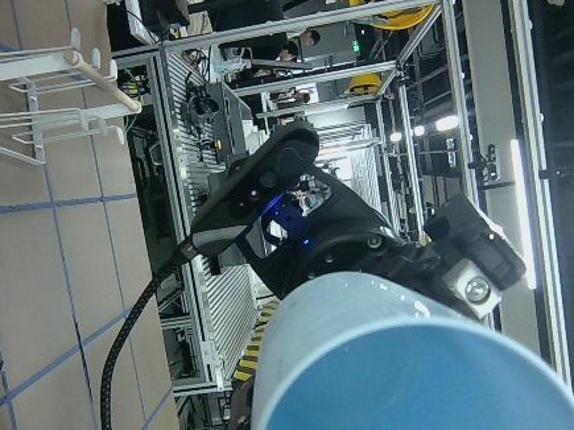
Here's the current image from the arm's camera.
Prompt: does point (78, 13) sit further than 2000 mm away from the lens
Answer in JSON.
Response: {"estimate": false}

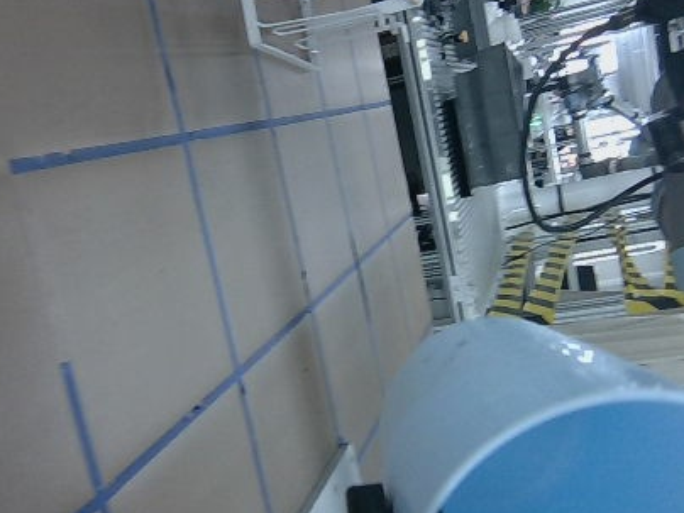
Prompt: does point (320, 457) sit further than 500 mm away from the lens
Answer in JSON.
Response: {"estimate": true}

